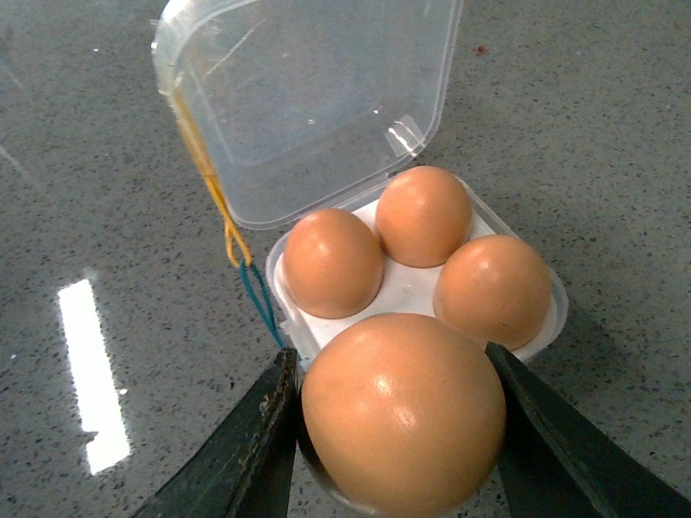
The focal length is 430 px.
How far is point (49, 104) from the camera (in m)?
0.341
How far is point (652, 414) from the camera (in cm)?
16.6
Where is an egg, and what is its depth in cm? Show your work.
Pixel: (404, 407)
Endpoints: (303, 415), (504, 415)
Size in pixels = 504 - 303 = 201 px
Actual size ≈ 3.8 cm
Distance = focal length * actual size / size in pixels = 430 * 3.8 / 201 = 8.1 cm
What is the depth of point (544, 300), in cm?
14.9
